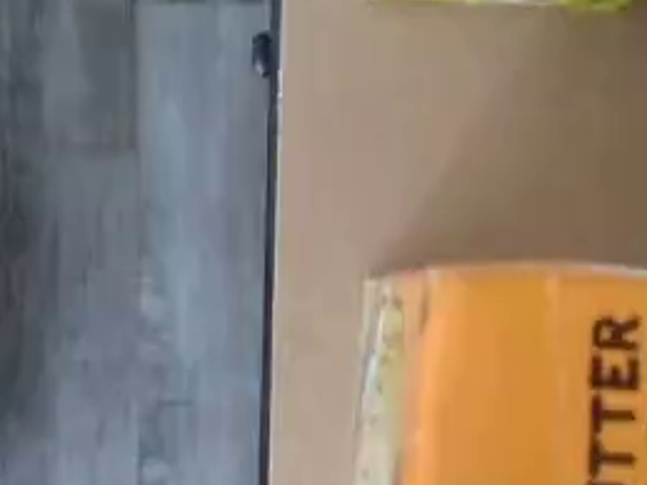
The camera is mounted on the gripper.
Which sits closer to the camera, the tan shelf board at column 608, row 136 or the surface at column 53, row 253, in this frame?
The tan shelf board at column 608, row 136 is the nearer one.
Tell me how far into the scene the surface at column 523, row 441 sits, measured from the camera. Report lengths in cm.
About 13.9 centimetres from the camera.
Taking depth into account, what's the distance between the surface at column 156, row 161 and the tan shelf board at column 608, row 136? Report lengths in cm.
roughly 74.2 centimetres
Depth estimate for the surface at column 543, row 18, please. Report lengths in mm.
Around 292 millimetres.
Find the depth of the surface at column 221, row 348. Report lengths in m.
The camera is 1.008 metres from the surface at column 221, row 348.
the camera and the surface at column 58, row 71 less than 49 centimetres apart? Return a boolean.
false
